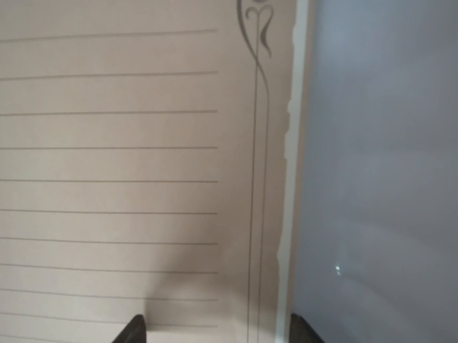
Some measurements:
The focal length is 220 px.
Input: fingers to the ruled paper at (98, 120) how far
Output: About 0.089 m.
